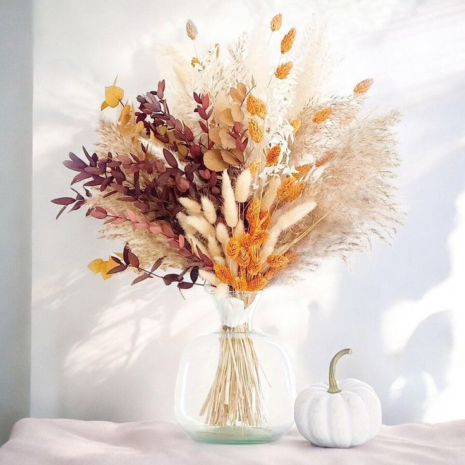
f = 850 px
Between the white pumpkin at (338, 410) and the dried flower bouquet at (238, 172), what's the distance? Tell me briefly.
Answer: Best guess: 13.3 in.
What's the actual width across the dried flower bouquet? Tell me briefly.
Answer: I'd put it at 18.1 in.
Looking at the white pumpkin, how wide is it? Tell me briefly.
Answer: Somewhere near 4.4 in.
